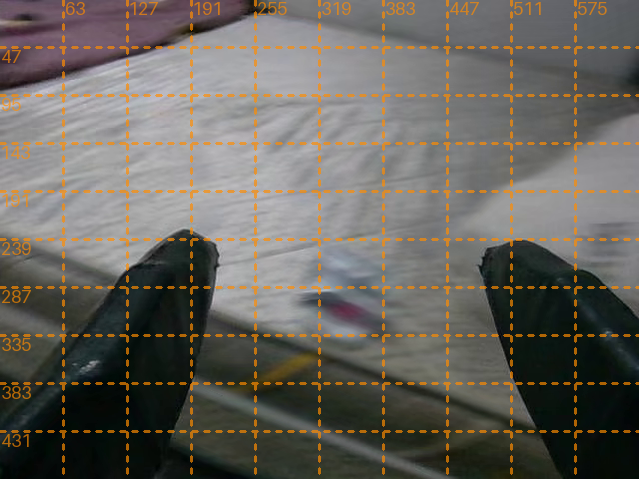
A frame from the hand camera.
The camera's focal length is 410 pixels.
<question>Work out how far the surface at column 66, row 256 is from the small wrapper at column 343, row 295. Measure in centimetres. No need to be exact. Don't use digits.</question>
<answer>Twenty-six centimetres.</answer>
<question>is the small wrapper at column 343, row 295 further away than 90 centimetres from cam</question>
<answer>No.</answer>
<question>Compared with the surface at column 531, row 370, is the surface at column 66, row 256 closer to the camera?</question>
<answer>No.</answer>
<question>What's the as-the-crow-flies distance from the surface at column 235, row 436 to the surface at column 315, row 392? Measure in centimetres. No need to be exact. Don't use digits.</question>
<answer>Thirteen centimetres.</answer>
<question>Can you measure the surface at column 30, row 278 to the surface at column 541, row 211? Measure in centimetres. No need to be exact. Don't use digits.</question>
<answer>Forty-eight centimetres.</answer>
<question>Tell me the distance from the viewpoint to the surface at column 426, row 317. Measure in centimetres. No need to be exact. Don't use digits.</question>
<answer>Thirty-eight centimetres.</answer>
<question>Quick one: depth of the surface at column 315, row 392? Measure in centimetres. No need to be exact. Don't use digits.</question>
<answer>Thirty-four centimetres.</answer>
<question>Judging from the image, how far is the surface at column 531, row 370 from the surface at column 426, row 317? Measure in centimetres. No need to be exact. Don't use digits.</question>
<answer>Thirty centimetres.</answer>
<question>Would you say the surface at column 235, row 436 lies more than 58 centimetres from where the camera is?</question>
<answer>No.</answer>
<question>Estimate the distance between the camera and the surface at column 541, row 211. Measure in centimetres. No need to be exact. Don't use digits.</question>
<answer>Thirty-six centimetres.</answer>
